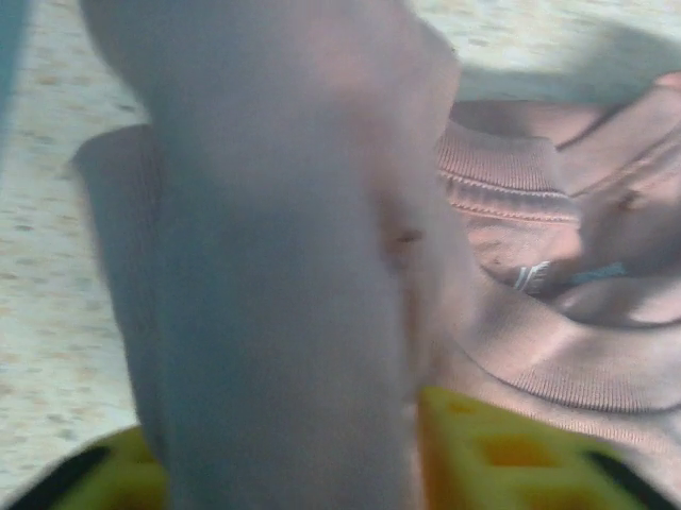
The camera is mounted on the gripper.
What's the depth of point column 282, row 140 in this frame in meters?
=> Point column 282, row 140 sits about 0.074 m away.
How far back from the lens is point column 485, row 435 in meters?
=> The camera is 0.069 m from point column 485, row 435.
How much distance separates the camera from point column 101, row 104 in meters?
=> Estimated at 0.146 m.
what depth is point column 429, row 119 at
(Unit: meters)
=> Somewhere near 0.125 m.
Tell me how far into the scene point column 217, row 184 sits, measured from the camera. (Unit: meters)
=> 0.069 m or so.
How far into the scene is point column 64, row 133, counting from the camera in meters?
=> Point column 64, row 133 sits about 0.144 m away.
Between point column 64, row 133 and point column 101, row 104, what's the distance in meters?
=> They're about 0.016 m apart.
